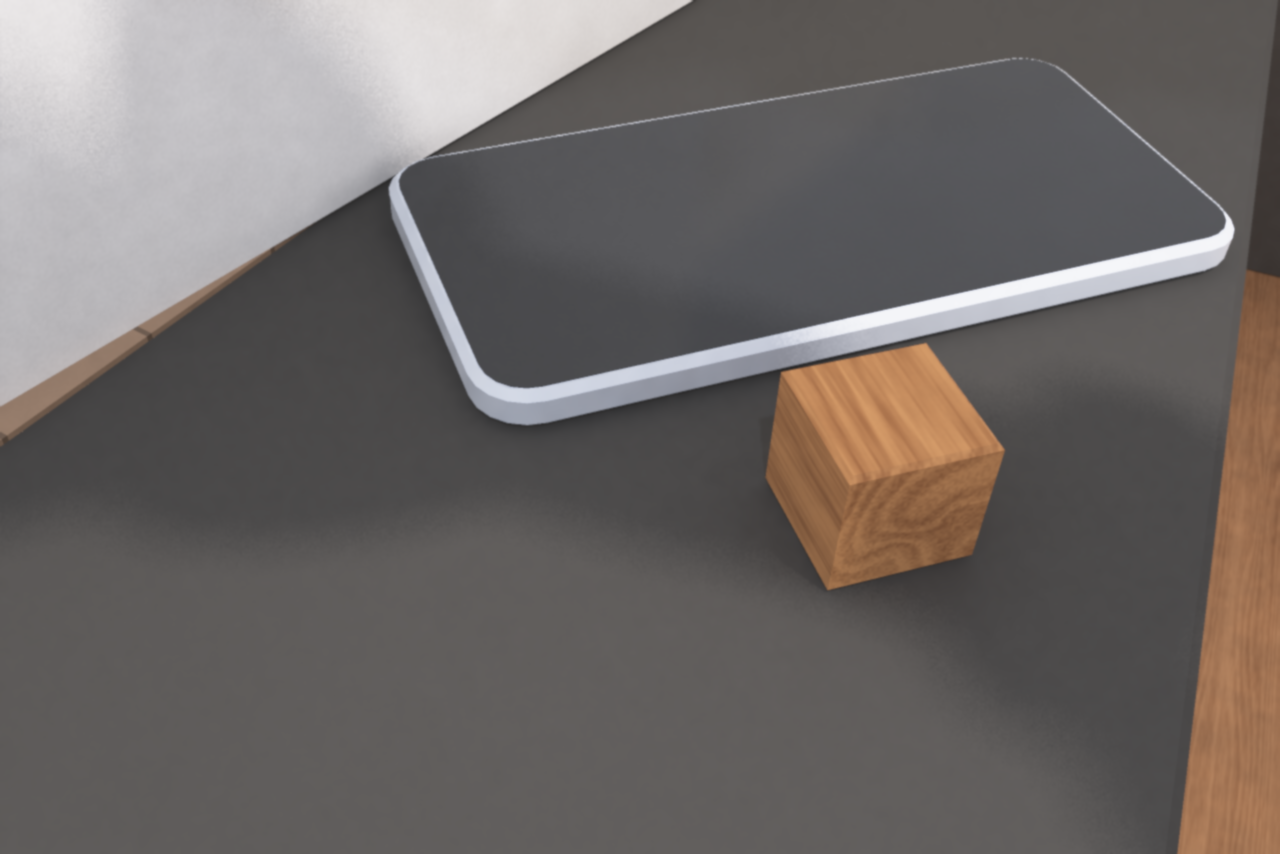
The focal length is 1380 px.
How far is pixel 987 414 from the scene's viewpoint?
24.3 cm

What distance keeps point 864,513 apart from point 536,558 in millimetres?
51

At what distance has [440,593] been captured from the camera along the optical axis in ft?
0.685

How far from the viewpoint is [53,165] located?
219 millimetres

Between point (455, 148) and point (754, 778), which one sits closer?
point (754, 778)

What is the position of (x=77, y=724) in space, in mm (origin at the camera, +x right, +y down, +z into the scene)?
(-77, 41, 190)

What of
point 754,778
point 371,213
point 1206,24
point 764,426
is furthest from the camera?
point 1206,24

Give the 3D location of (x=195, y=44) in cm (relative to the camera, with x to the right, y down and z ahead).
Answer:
(-7.4, -6.4, 23.0)

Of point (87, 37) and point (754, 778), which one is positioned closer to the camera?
point (754, 778)

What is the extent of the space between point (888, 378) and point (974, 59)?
15.4cm

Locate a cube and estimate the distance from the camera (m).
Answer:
(880, 464), 0.197 m

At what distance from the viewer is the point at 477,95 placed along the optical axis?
11.67 inches

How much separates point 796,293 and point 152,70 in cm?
11.7

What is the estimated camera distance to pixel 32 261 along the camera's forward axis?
0.735 feet

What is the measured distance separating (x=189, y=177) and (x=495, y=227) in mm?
56

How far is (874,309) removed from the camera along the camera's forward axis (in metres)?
0.249

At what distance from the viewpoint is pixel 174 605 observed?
205mm

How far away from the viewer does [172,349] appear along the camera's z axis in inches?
9.70
